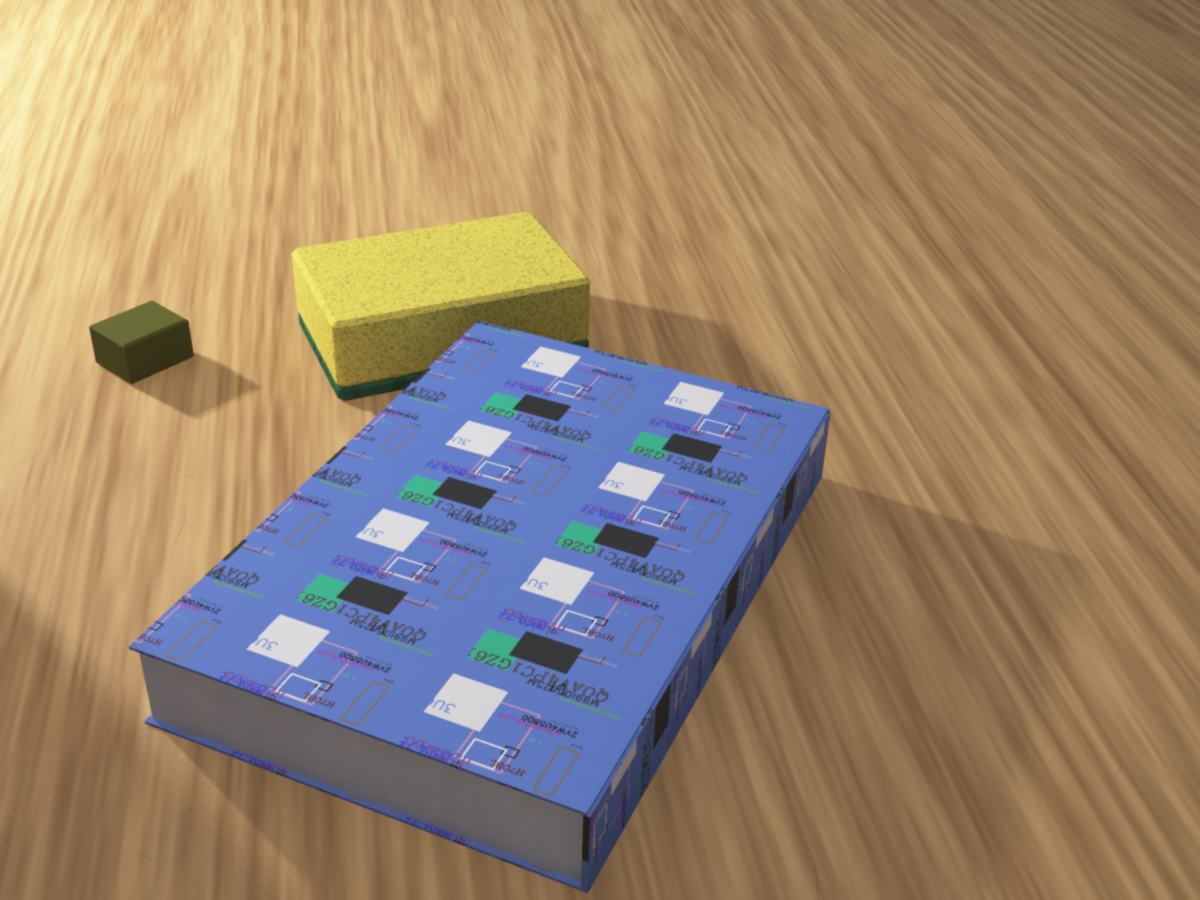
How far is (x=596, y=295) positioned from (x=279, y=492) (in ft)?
0.640

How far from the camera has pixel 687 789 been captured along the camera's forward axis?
419mm

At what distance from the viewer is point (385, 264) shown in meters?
0.606

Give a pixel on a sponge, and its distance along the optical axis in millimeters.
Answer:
[432,297], 584 millimeters

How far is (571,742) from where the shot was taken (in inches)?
15.40

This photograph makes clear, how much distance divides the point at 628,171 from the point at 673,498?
1.115 feet

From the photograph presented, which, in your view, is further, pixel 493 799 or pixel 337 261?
pixel 337 261

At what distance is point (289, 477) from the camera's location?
54.1 centimetres

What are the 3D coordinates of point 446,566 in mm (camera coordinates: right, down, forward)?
(-48, 36, 452)

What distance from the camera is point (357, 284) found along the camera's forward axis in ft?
1.939

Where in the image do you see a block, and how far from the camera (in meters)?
(141, 341), 0.586 meters

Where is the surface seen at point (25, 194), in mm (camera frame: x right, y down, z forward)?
(-292, -130, 738)

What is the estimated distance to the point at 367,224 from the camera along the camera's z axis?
71.9 centimetres

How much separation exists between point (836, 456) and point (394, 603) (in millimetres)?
203

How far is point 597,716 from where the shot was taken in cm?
40.0

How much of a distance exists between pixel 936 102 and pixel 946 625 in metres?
0.485

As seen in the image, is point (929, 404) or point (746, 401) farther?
point (929, 404)

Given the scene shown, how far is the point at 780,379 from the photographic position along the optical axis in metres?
0.608

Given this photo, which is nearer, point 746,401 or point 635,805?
point 635,805
